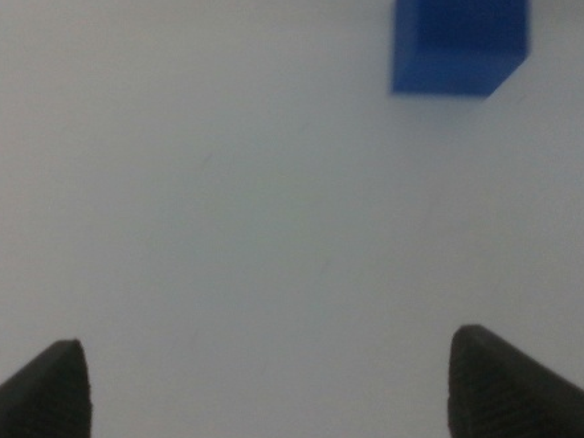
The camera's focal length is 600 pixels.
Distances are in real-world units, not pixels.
Going straight from the point at (47, 123) to the point at (48, 95) covers 1.6 centimetres.
The picture puts the point at (171, 311) at a depth of 29.8 centimetres.
Measured point to point, the point at (138, 397) and the point at (171, 311) are 4.4 centimetres apart.
Looking through the camera, the point at (48, 95) is about 31.6 centimetres away.
Seen from the camera, the point at (47, 123) lies at a depth of 31.3 centimetres.
From the viewpoint of this photo, the point at (138, 397) is 29.0 centimetres away.
The estimated distance from the point at (148, 60) to the point at (511, 340) is 23.6 centimetres.
